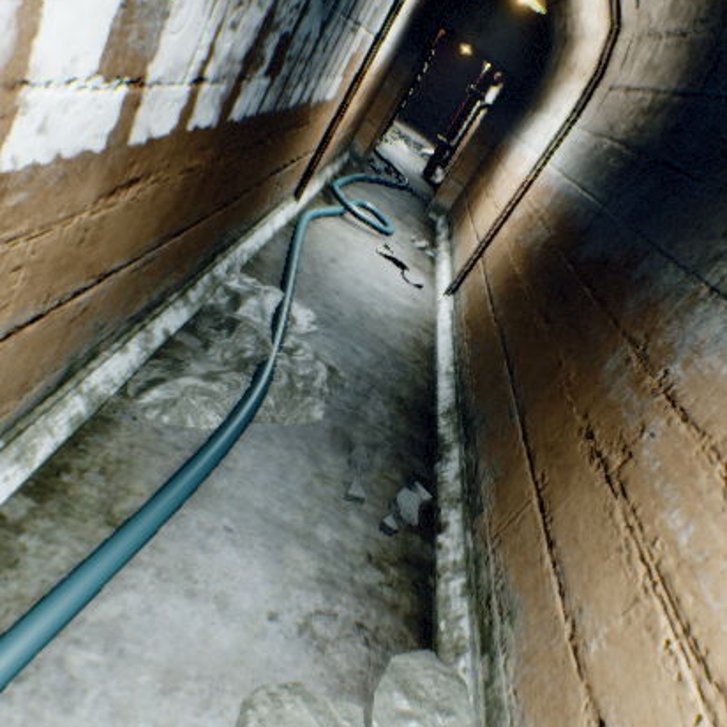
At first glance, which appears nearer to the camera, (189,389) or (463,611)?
(463,611)

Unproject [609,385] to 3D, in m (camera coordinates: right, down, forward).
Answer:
(0.96, 0.09, 2.11)

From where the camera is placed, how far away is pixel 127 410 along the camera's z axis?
2335 millimetres

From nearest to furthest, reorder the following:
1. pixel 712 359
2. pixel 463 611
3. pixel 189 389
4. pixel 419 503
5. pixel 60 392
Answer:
pixel 712 359, pixel 60 392, pixel 463 611, pixel 189 389, pixel 419 503

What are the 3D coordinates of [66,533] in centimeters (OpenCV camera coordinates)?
(-89, 52, 181)

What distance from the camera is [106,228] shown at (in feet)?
5.29

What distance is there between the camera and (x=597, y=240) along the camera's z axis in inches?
115

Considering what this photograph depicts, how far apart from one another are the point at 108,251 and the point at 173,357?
1.07 m

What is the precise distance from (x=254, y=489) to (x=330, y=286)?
233cm

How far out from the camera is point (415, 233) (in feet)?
23.5

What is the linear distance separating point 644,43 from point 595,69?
0.81 m

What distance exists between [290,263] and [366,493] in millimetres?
2009

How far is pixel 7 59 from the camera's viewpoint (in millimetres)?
906

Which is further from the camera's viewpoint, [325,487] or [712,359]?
[325,487]

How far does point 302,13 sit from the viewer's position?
2214 mm

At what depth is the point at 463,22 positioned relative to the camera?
7340mm

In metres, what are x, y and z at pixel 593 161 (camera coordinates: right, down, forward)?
(1.54, -1.34, 3.62)

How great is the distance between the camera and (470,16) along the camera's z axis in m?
7.30

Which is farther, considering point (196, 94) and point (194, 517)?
point (194, 517)

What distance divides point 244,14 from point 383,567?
6.59ft

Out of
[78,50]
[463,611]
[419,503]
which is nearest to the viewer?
[78,50]

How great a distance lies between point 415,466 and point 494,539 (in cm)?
80

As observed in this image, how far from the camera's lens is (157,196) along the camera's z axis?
1.85 meters
